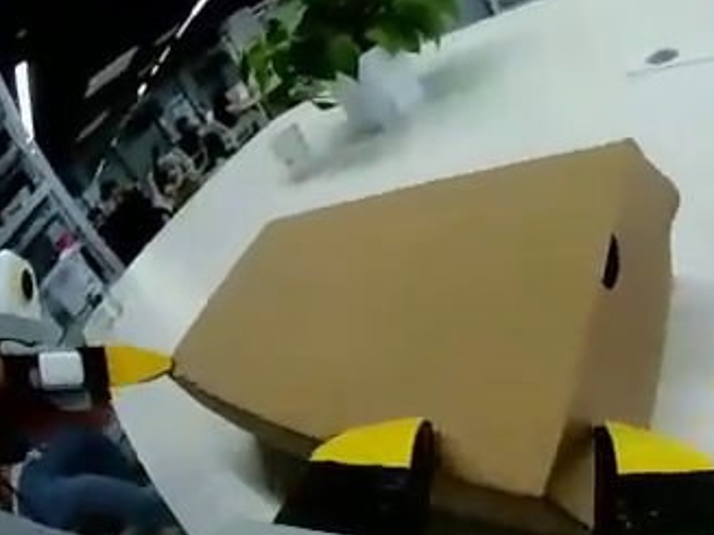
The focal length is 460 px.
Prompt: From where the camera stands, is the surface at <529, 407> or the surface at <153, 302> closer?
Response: surface at <529, 407>

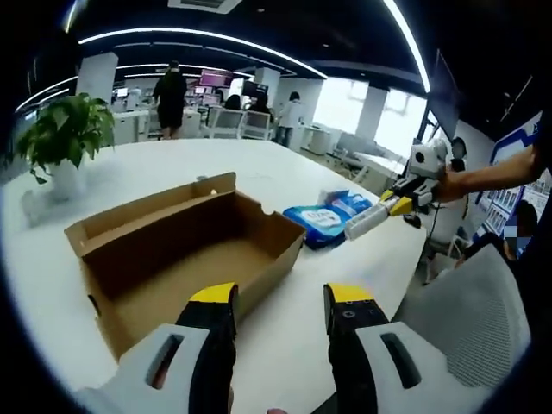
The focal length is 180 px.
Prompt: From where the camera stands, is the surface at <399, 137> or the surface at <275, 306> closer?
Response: surface at <275, 306>

